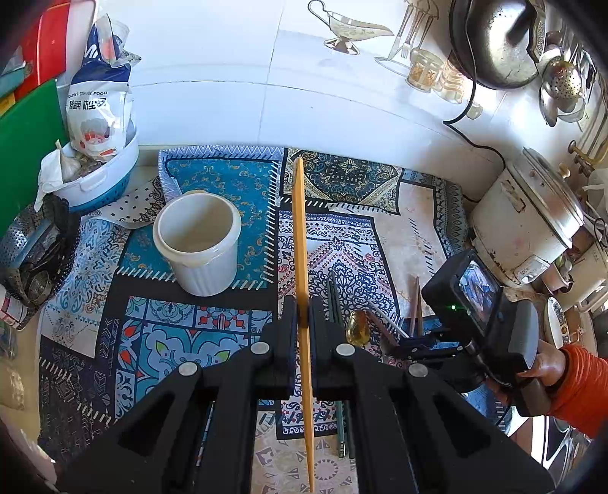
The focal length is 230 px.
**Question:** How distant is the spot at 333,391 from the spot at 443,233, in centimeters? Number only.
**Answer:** 49.0

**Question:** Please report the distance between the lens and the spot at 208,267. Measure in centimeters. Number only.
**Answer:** 20.9

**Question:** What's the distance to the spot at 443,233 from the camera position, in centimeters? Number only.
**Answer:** 45.0

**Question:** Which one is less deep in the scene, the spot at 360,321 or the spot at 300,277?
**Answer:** spot at 300,277

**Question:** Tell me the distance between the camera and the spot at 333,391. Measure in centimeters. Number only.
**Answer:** 6.6

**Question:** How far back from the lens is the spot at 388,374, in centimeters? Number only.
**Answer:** 6.8

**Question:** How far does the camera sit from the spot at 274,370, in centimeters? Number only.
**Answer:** 7.1

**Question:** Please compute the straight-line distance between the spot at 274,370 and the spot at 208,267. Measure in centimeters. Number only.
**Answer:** 16.1

